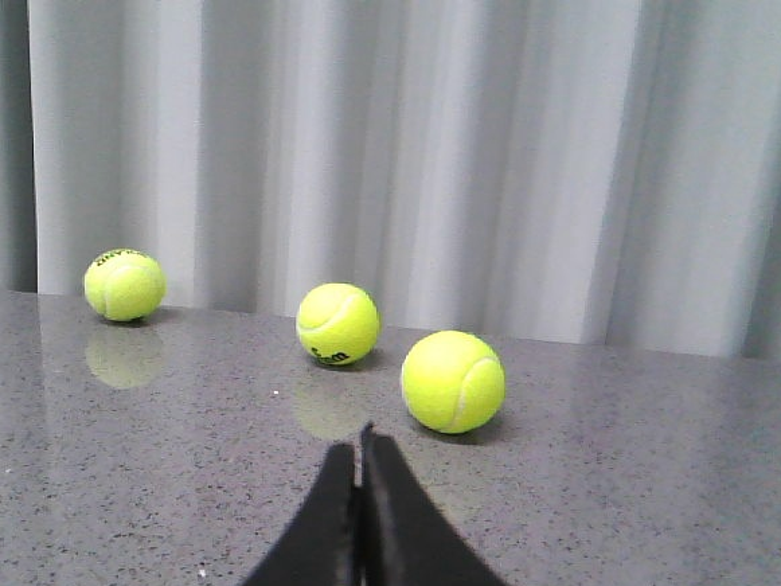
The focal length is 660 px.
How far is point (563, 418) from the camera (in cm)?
47.2
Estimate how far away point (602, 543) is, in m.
0.326
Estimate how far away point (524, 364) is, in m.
0.585
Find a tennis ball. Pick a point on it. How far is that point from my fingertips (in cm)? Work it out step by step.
Where the fingertips would meet: pixel (367, 488), depth: about 11.7 cm
Tennis ball: pixel (452, 375), depth: about 40.6 cm
Forward = object depth - fingertip depth = 40.6 - 11.7 = 28.9 cm
Right of the fingertips: about 5.9 cm
Down from the fingertips: about 1.0 cm
Straight-line distance = sqrt(forward^2 + right^2 + down^2) = sqrt(28.9^2 + 5.9^2 + 1.0^2) = 29.5 cm
